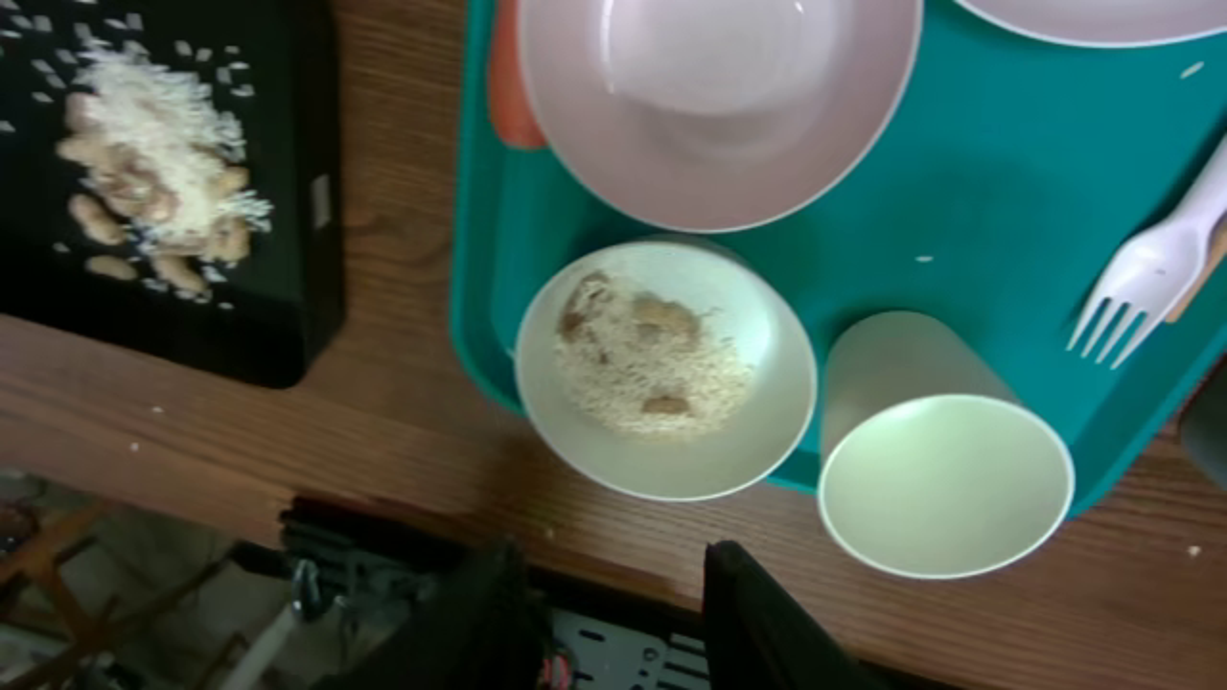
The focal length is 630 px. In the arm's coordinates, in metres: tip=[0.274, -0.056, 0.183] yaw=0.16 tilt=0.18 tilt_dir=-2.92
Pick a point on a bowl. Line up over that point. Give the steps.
Bowl: at (696, 468)
Where the gripper would land: (690, 239)
Gap right in the image ≈ 0.010 m
Gap up in the image ≈ -0.101 m
Image right, in the arm's axes = (cos(yaw), sin(yaw)) = (cos(0.16), sin(0.16)) = (0.987, 0.159)
Image up, in the arm's axes = (-sin(yaw), cos(yaw)) = (-0.159, 0.987)
Move = gap right × image right + gap up × image up = 0.010 × (0.987, 0.159) + (-0.101) × (-0.159, 0.987) = (0.026, -0.098) m
Goal = tip + move = (0.274, -0.056) + (0.026, -0.098) = (0.300, -0.154) m
Length of the move = √(0.026² + (-0.098)²) = 0.101 m
Already lined up (within 0.02 m)? 0.101 ≥ 0.02, so no
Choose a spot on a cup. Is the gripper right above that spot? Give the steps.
Cup: at (948, 466)
Where the gripper would land: (690, 239)
Gap right in the image ≈ 0.107 m
Gap up in the image ≈ -0.078 m
Image right, in the arm's axes = (cos(yaw), sin(yaw)) = (cos(0.16), sin(0.16)) = (0.987, 0.159)
Image up, in the arm's axes = (-sin(yaw), cos(yaw)) = (-0.159, 0.987)
Move = gap right × image right + gap up × image up = 0.107 × (0.987, 0.159) + (-0.078) × (-0.159, 0.987) = (0.118, -0.060) m
Goal = tip + move = (0.274, -0.056) + (0.118, -0.060) = (0.392, -0.116) m
Length of the move = √(0.118² + (-0.060)²) = 0.132 m
Lined up (within 0.02 m)? 0.132 ≥ 0.02, so no
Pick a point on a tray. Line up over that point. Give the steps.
Tray: at (1045, 144)
Where the gripper would land: (690, 239)
Gap right in the image ≈ 0.125 m
Gap up in the image ≈ 0.039 m
Image right, in the arm's axes = (cos(yaw), sin(yaw)) = (cos(0.16), sin(0.16)) = (0.987, 0.159)
Image up, in the arm's axes = (-sin(yaw), cos(yaw)) = (-0.159, 0.987)
Move = gap right × image right + gap up × image up = 0.125 × (0.987, 0.159) + 0.039 × (-0.159, 0.987) = (0.117, 0.058) m
Goal = tip + move = (0.274, -0.056) + (0.117, 0.058) = (0.391, 0.002) m
Length of the move = √(0.117² + 0.058²) = 0.131 m
Already lined up (within 0.02 m)? 0.131 ≥ 0.02, so no
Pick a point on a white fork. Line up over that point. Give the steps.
White fork: at (1153, 271)
Where the gripper would land: (690, 239)
Gap right in the image ≈ 0.171 m
Gap up in the image ≈ -0.003 m
Image right, in the arm's axes = (cos(yaw), sin(yaw)) = (cos(0.16), sin(0.16)) = (0.987, 0.159)
Image up, in the arm's axes = (-sin(yaw), cos(yaw)) = (-0.159, 0.987)
Move = gap right × image right + gap up × image up = 0.171 × (0.987, 0.159) + (-0.003) × (-0.159, 0.987) = (0.169, 0.024) m
Goal = tip + move = (0.274, -0.056) + (0.169, 0.024) = (0.443, -0.032) m
Length of the move = √(0.169² + 0.024²) = 0.171 m
Already lined up (within 0.02 m)? 0.171 ≥ 0.02, so no
